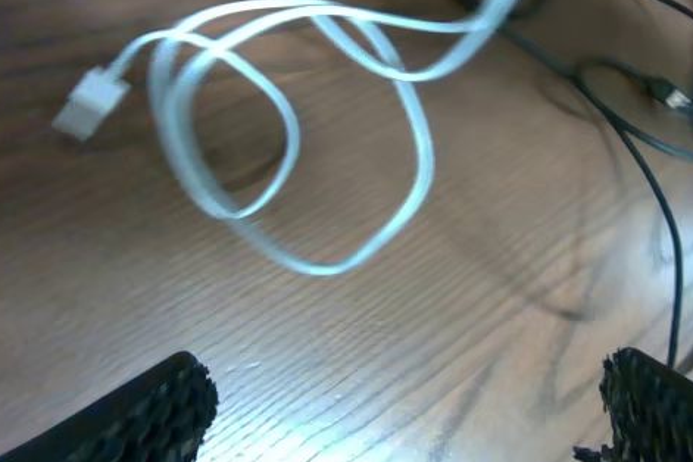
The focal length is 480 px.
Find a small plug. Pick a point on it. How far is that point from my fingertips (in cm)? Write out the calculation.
Where the fingertips would meet: at (403, 377), depth ≈ 9.5 cm
Small plug: at (96, 97), depth ≈ 18.6 cm
Forward = object depth - fingertip depth = 18.6 - 9.5 = 9.1 cm
Right of the fingertips ≈ -12.2 cm
Down from the fingertips ≈ -7.7 cm
Total distance = √(forward² + right² + down²) = √(9.1² + (-12.2)² + (-7.7)²) = 17.1 cm
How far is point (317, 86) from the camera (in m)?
0.233
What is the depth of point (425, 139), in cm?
26.0
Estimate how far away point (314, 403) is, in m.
0.214
